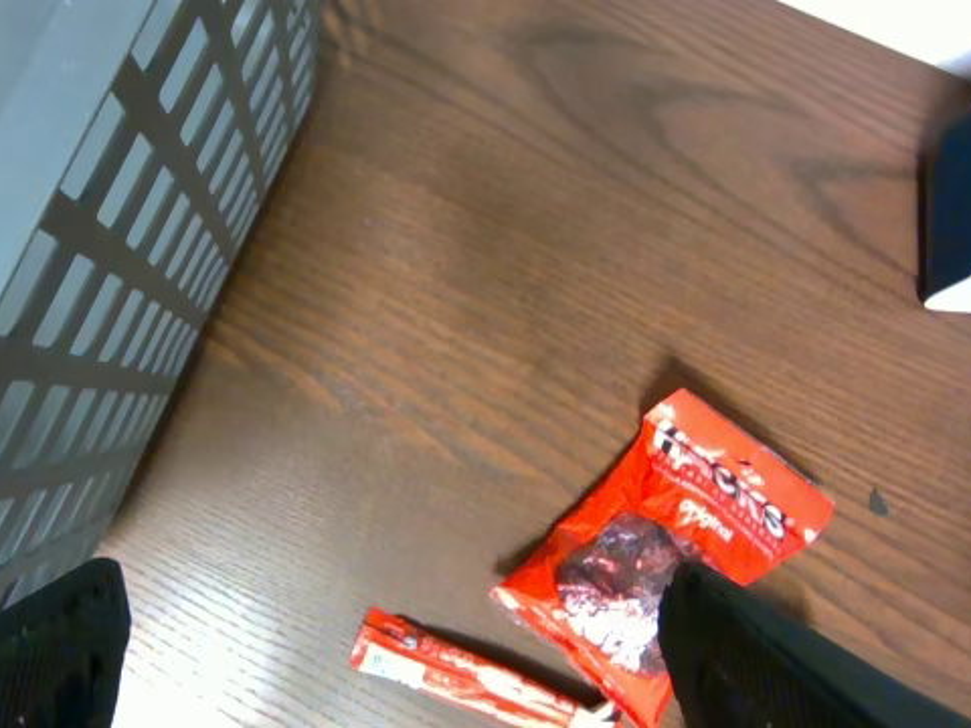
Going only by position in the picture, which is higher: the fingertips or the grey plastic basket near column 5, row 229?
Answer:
The grey plastic basket near column 5, row 229.
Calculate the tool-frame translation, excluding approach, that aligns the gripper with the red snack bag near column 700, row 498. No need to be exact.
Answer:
Right 7 in, down 6 in.
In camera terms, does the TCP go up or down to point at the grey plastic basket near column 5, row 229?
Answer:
Up.
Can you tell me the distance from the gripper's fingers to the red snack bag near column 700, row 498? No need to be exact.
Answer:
12 in.
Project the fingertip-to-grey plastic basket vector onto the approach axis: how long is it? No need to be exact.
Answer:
2 in.
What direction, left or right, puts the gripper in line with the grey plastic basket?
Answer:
Left.
